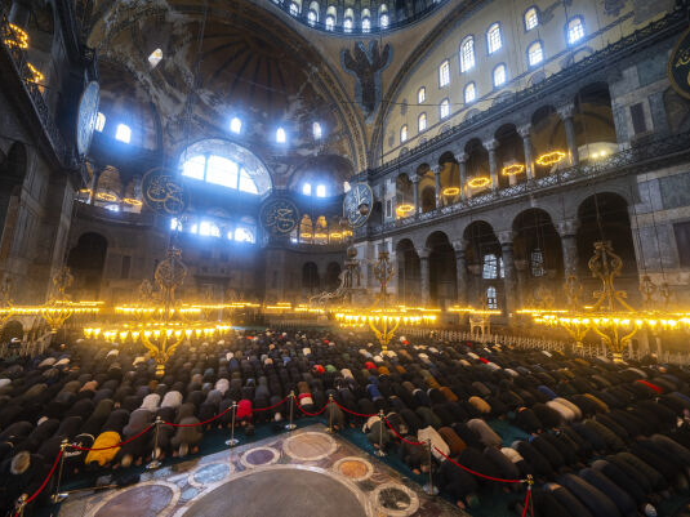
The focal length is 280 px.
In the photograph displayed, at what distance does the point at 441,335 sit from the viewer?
13.7m

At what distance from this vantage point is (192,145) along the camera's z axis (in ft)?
72.2

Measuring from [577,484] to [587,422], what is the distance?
1.76 meters

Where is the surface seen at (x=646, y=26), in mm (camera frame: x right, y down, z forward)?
(11503, -8852, 10854)

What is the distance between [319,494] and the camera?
324 cm

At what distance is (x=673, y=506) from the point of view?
322cm

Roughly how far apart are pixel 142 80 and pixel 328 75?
12993 millimetres

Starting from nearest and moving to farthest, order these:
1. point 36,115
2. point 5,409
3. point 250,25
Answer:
point 5,409, point 36,115, point 250,25

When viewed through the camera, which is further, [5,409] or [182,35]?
[182,35]

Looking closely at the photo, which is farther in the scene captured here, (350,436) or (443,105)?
(443,105)

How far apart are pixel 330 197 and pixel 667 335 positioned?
2320cm

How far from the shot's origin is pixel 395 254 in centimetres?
1960

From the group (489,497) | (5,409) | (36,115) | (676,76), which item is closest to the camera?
(489,497)

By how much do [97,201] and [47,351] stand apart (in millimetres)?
13309

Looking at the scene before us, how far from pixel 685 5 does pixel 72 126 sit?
22860 millimetres

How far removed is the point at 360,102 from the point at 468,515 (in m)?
25.3

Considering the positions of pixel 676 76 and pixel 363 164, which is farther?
pixel 363 164

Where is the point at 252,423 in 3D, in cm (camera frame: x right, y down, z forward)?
(-167, 297, 508)

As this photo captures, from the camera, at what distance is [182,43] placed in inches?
752

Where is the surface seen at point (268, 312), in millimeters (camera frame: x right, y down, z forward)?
(-5598, 3978, 20793)

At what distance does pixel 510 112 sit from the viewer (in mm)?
14765

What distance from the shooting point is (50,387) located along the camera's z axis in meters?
5.09

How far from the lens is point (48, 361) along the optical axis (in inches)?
270
